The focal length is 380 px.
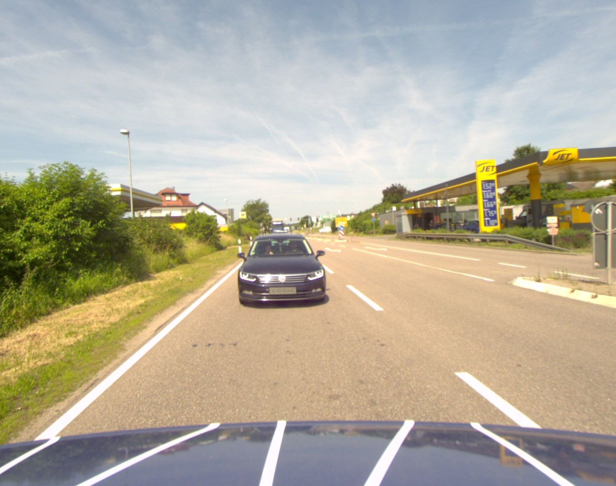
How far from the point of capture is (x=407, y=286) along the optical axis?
34.6ft

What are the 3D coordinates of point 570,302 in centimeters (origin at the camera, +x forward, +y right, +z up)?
(766, 500, -113)

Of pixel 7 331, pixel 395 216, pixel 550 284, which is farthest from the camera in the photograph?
pixel 395 216

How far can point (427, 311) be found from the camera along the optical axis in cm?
752

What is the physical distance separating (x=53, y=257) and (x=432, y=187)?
134ft

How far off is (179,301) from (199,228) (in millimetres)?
21850

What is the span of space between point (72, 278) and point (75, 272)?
361 millimetres

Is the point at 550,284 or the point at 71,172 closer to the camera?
the point at 550,284

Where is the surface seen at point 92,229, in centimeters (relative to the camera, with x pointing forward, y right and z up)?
(1129, -674, 42)

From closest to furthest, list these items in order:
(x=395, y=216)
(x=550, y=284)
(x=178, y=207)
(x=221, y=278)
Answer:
(x=550, y=284) < (x=221, y=278) < (x=395, y=216) < (x=178, y=207)

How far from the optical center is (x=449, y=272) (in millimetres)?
13242

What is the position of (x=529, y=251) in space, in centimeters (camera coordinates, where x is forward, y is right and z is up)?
(1969, 1093, -41)

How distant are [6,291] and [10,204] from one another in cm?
236

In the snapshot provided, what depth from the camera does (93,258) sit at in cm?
1123

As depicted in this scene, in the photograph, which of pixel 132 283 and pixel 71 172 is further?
pixel 132 283

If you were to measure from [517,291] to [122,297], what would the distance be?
402 inches

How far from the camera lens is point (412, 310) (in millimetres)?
7596

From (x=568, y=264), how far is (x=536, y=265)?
1212 millimetres

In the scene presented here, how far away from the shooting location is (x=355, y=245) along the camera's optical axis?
109 ft

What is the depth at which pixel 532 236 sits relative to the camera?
22536 mm

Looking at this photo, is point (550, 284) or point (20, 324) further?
point (550, 284)

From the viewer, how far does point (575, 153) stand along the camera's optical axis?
85.3 feet

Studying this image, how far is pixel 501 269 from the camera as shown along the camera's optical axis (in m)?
13.9
